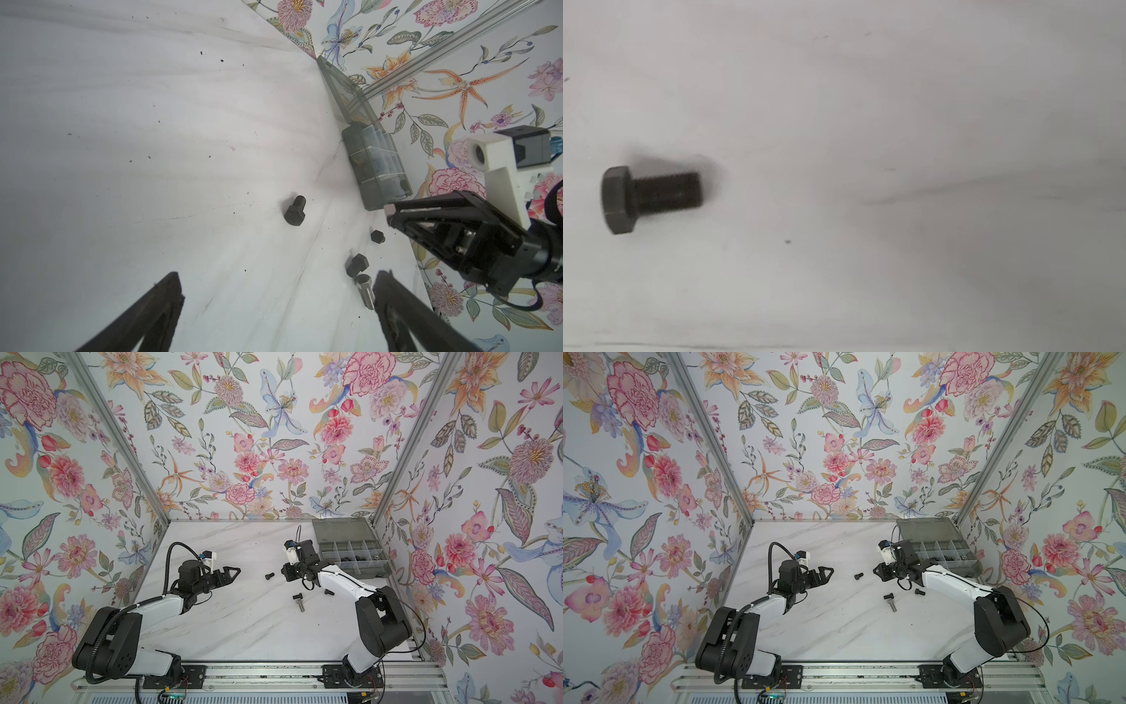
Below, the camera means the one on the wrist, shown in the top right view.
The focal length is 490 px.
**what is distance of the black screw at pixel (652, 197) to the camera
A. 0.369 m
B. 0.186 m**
B. 0.186 m

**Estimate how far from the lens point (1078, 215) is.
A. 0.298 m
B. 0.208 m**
B. 0.208 m

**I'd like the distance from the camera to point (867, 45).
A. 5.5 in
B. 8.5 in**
B. 8.5 in

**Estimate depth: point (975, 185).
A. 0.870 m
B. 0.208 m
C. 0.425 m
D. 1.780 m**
B. 0.208 m

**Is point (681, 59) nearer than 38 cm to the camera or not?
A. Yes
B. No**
A. Yes

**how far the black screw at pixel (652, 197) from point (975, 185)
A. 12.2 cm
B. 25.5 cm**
A. 12.2 cm

